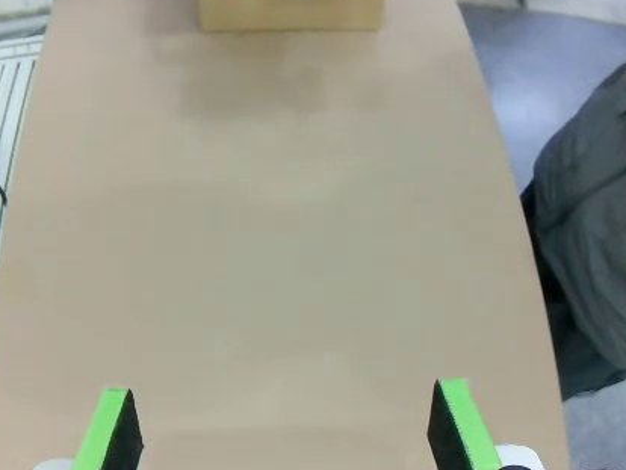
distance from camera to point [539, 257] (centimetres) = 73.4
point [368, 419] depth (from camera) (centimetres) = 50.6
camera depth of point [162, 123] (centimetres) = 63.0
